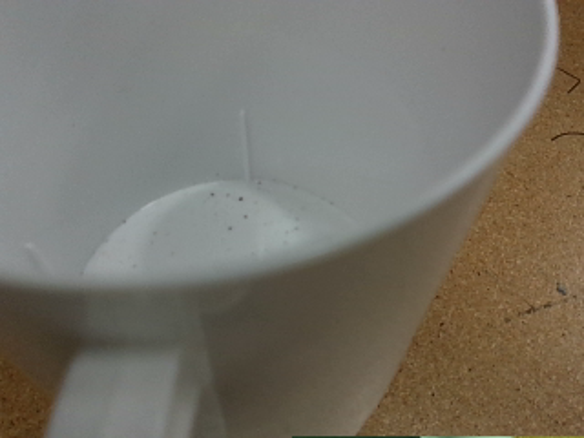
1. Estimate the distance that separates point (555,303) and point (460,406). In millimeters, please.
77 mm
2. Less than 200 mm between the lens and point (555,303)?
no
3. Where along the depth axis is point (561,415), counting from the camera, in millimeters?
258 mm
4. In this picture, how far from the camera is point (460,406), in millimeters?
261 mm
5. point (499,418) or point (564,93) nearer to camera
point (499,418)
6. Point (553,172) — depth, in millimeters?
339 mm
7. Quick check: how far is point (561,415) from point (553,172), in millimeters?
147 mm
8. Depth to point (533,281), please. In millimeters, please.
298 mm
